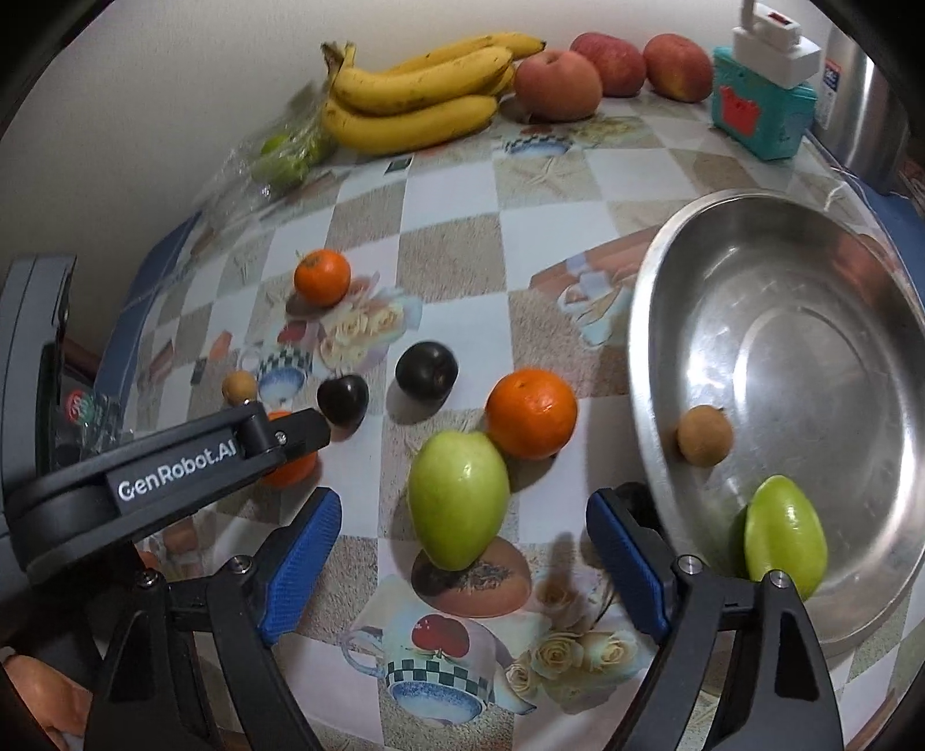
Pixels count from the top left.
Could you tell me whether the green fruit at pixel x=457, y=480 would fit into a gap 1.7 centimeters wide? Format: JSON -> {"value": false}
Work out how far the green fruit at pixel x=457, y=480 is from the camera's viewpoint. Report lengths in cm. Format: JSON -> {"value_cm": 12.1}
What's the straight distance from the green fruit at pixel x=457, y=480 over to the small brown fruit at pixel x=705, y=431? Report lengths in cm. Format: JSON -> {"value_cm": 9.5}
Please report the distance between the lens and the small brown fruit at pixel x=705, y=431. Report lengths in cm. Format: JSON -> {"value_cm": 11.0}
